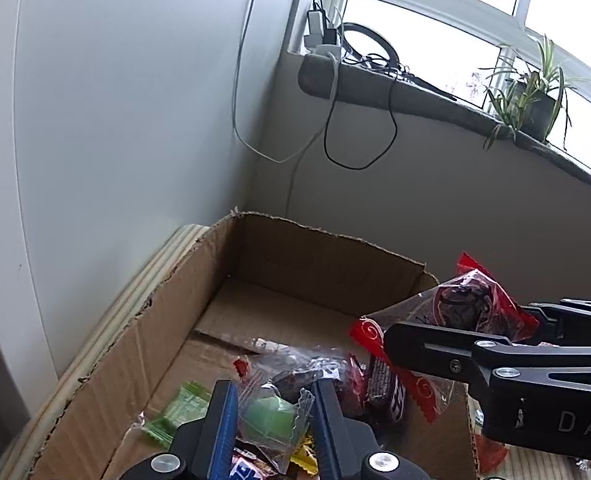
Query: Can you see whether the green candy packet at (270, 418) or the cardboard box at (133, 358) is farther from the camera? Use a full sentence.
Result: Given the green candy packet at (270, 418) and the cardboard box at (133, 358), the farther one from the lens is the cardboard box.
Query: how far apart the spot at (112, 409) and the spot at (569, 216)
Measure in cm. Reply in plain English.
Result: Straight-line distance, the spot at (112, 409) to the spot at (569, 216): 89.0 cm.
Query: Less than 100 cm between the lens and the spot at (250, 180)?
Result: yes
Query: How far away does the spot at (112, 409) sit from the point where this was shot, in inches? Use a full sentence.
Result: Measured from the camera, the spot at (112, 409) is 5.8 in away.
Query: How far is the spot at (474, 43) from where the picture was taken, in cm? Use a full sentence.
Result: In camera coordinates, the spot at (474, 43) has a depth of 121.8 cm.
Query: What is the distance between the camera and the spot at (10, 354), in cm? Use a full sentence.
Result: Looking through the camera, the spot at (10, 354) is about 13.9 cm away.
